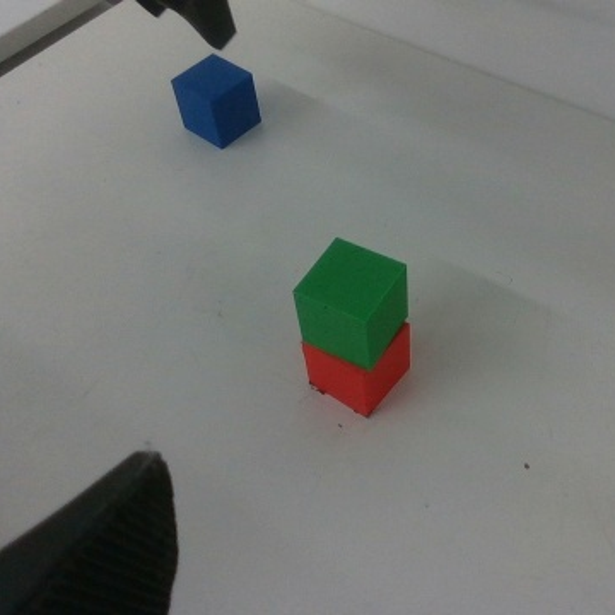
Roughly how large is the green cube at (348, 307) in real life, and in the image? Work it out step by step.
Physical size ≈ 7.0 cm
Edge pixels: (329, 353), (373, 251)
Apparent size = √((373 - 329)² + (353 - 251)²) = 111 px
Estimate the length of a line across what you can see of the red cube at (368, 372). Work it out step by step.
Physical size ≈ 6.7 cm
Edge pixels: (310, 383), (408, 365)
Apparent size = √((408 - 310)² + (383 - 365)²) = 100 px
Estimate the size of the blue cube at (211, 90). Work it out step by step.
Physical size ≈ 6.9 cm
Edge pixels: (194, 65), (241, 134)
Apparent size = √((241 - 194)² + (134 - 65)²) = 83 px
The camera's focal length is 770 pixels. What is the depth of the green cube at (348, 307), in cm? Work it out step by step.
Distance = focal length · physical size / apparent size = 770 · 7.0 / 111 = 48.6 cm
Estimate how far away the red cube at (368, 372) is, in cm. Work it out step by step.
Distance = focal length · physical size / apparent size = 770 · 6.7 / 100 = 51.6 cm
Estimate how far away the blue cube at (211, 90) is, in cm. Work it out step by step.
Distance = focal length · physical size / apparent size = 770 · 6.9 / 83 = 64.0 cm
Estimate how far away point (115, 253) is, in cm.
61.3
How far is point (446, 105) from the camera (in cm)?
69.9
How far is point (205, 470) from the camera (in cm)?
49.8
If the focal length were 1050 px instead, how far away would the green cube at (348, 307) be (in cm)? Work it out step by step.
Distance = focal length · physical size / apparent size = 1050 · 7.0 / 111 = 66.2 cm
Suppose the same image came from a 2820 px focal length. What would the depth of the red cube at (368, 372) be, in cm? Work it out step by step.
Distance = focal length · physical size / apparent size = 2820 · 6.7 / 100 = 188.9 cm
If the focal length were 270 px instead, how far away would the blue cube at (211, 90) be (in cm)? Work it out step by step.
Distance = focal length · physical size / apparent size = 270 · 6.9 / 83 = 22.4 cm
